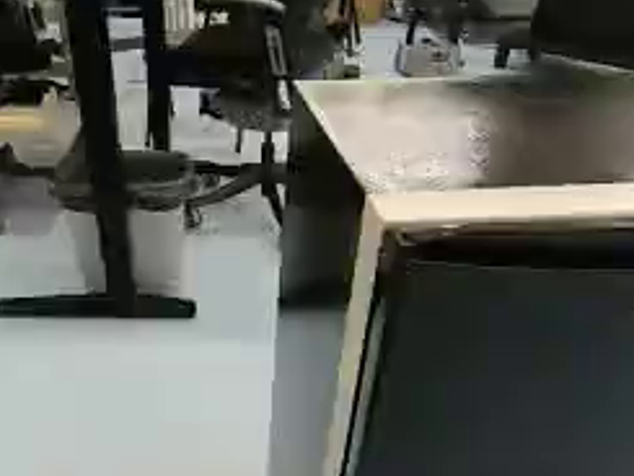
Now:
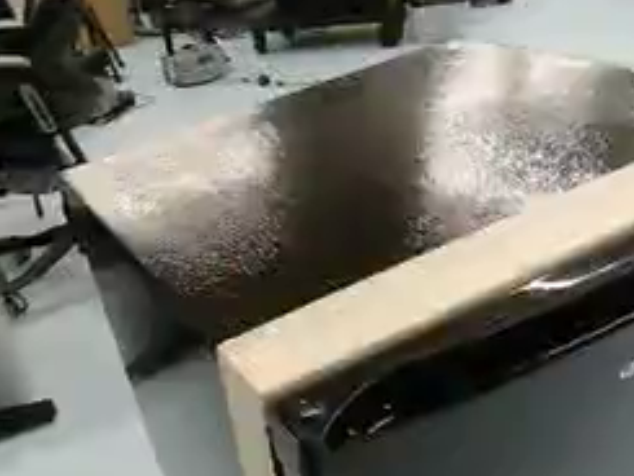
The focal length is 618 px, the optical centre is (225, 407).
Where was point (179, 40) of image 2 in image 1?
[422, 32]
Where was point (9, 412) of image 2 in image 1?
[157, 298]
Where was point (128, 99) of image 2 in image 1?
[353, 73]
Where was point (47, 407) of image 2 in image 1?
[189, 306]
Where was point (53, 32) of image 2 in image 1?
out of view
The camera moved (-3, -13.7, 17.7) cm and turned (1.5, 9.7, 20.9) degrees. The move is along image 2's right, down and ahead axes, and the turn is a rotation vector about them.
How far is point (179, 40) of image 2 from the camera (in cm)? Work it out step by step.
Same point in image 1: (422, 32)
Lens distortion: small
With the camera's turn undone = (422, 32) rotated by (-1.5, -9.7, -20.9) degrees = (175, 35)
Parallax in y = 35 - 40 = -5 px, too small to triangulate
Depth ~ 423.4 cm
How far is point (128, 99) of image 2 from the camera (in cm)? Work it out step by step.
Same point in image 1: (353, 73)
Lens distortion: small
With the camera's turn undone = (353, 73) rotated by (-1.5, -9.7, -20.9) degrees = (126, 90)
Parallax in y = 90 - 99 = -9 px, too small to triangulate
Depth ~ 347.3 cm
